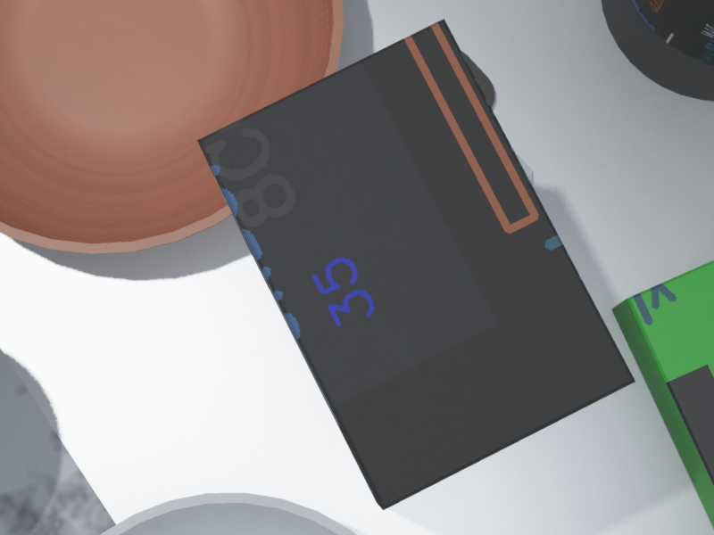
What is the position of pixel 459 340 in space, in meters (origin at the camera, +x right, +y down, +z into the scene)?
(0.023, 0.016, 0.364)

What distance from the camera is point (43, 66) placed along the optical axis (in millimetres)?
532

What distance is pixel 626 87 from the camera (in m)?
0.54

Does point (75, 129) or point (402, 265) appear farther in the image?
point (75, 129)

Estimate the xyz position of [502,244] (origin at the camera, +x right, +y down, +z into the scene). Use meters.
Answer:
(0.032, -0.005, 0.367)

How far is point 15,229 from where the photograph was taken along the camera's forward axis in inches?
19.27

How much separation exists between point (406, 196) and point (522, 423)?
57 millimetres

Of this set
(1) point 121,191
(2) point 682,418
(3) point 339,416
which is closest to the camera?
(3) point 339,416

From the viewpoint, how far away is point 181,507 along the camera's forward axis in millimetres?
480

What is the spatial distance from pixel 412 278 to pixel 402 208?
0.63 inches

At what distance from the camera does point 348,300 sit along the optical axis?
14.38 inches

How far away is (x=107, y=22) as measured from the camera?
1.752ft

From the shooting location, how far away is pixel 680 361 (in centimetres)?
49.1

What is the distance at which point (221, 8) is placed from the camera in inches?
21.03

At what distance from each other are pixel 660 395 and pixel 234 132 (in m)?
0.20

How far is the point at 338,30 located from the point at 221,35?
0.173 ft

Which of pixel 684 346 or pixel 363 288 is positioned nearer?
pixel 363 288
